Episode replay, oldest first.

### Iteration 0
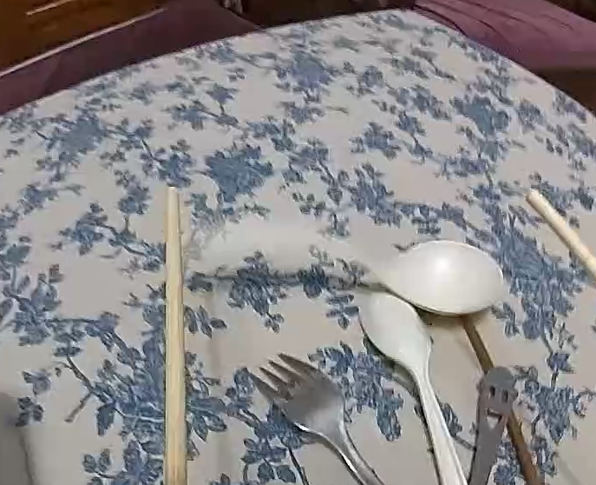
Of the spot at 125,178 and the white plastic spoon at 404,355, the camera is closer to the white plastic spoon at 404,355.
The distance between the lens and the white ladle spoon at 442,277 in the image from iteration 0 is twenty-nine centimetres.
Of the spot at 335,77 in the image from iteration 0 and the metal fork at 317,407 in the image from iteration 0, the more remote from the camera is the spot at 335,77 in the image from iteration 0.

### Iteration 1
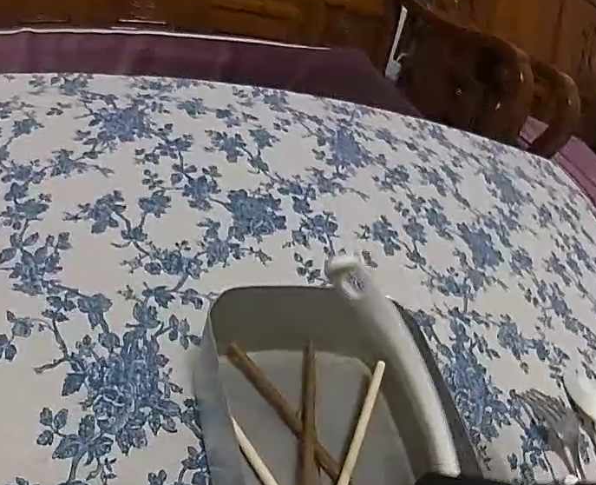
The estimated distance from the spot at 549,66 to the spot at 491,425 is eighty-four centimetres.

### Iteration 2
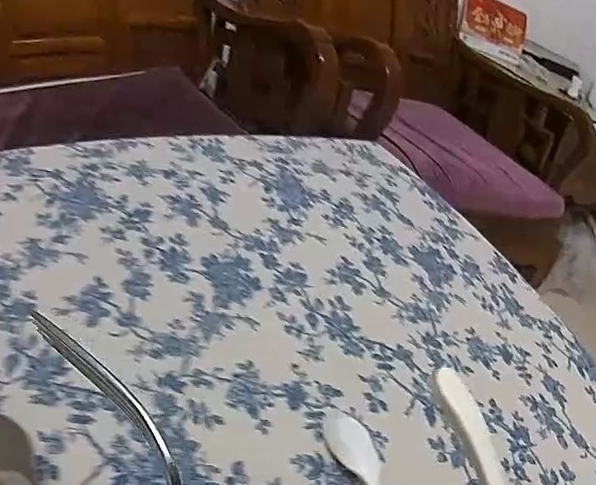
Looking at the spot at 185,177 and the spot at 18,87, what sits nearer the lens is the spot at 185,177.
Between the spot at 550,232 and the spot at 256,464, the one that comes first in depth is the spot at 256,464.
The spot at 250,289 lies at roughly forty-four centimetres from the camera.
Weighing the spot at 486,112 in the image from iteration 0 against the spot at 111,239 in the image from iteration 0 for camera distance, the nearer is the spot at 111,239 in the image from iteration 0.
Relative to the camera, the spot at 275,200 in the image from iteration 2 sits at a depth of fifty-eight centimetres.

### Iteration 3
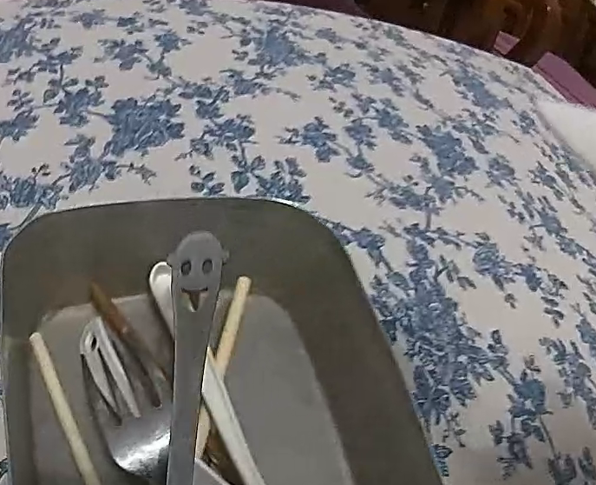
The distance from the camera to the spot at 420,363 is twenty-five centimetres.
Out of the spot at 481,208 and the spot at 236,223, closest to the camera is the spot at 236,223.
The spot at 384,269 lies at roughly twenty-nine centimetres from the camera.

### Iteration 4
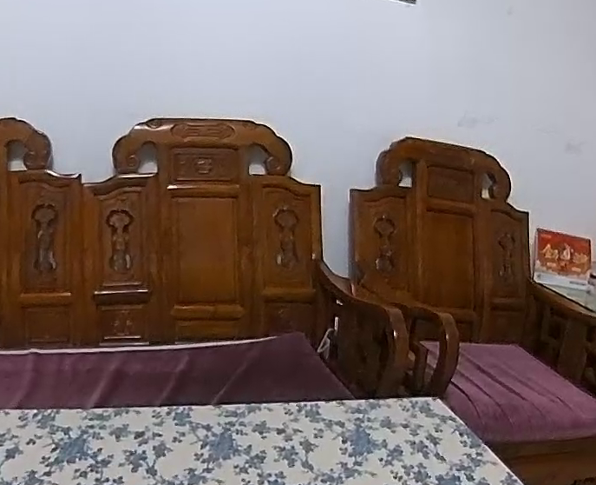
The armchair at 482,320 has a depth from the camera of one hundred seventy-six centimetres.
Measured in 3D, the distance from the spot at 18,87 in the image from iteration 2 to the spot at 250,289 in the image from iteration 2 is eighty-nine centimetres.
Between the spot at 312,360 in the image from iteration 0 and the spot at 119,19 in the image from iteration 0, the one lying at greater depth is the spot at 119,19 in the image from iteration 0.
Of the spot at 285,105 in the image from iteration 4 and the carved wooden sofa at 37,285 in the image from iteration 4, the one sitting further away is the spot at 285,105 in the image from iteration 4.
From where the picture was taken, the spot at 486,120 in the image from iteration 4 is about one hundred eighty-one centimetres away.
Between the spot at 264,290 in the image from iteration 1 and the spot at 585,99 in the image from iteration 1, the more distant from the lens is the spot at 585,99 in the image from iteration 1.
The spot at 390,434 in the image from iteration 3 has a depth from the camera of seventeen centimetres.
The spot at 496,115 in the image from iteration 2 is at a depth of one hundred forty-seven centimetres.
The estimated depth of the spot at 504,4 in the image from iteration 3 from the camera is seventy-two centimetres.
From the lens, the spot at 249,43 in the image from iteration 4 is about one hundred fifty-eight centimetres away.
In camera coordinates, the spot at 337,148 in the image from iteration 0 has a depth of forty-one centimetres.
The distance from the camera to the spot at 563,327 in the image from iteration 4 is one hundred sixty-two centimetres.
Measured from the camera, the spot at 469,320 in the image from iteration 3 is twenty-eight centimetres away.
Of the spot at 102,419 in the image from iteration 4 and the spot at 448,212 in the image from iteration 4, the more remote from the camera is the spot at 448,212 in the image from iteration 4.
